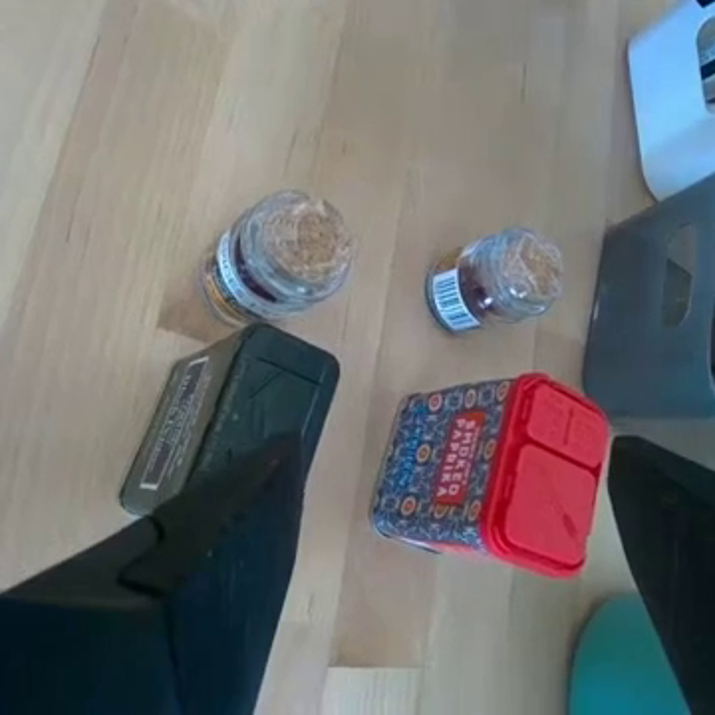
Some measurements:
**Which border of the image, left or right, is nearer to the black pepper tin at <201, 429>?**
left

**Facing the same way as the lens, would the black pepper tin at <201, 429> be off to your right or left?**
left

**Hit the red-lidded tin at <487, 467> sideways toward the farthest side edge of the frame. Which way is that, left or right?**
left

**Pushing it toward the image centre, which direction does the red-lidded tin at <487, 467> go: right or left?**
left

